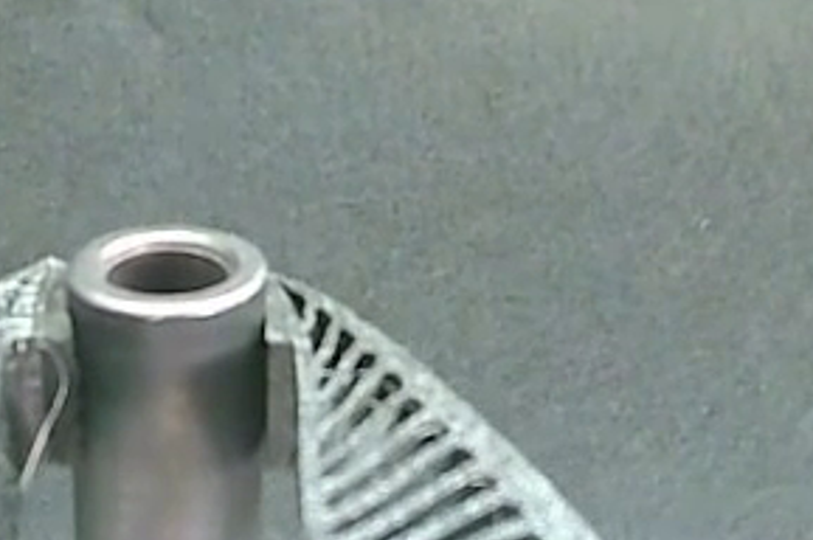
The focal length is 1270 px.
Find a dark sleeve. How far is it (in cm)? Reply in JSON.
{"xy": [164, 468], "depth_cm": 12.4}
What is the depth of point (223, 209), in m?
0.30
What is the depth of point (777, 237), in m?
0.35
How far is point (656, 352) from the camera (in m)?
0.32
